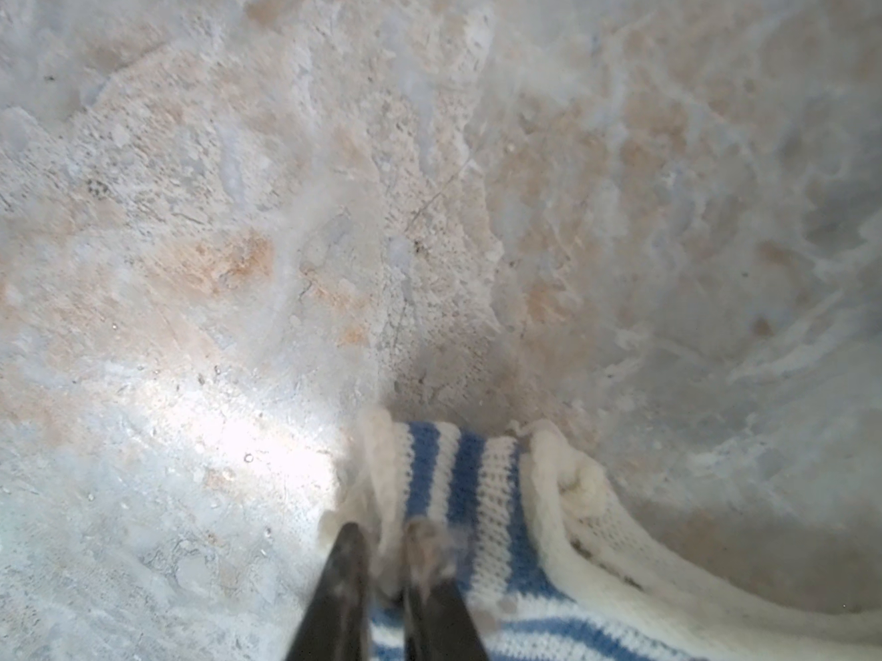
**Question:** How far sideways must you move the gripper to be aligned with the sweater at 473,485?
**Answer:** Right: 2.4 centimeters

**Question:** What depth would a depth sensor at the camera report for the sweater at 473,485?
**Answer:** Roughly 10.6 centimeters

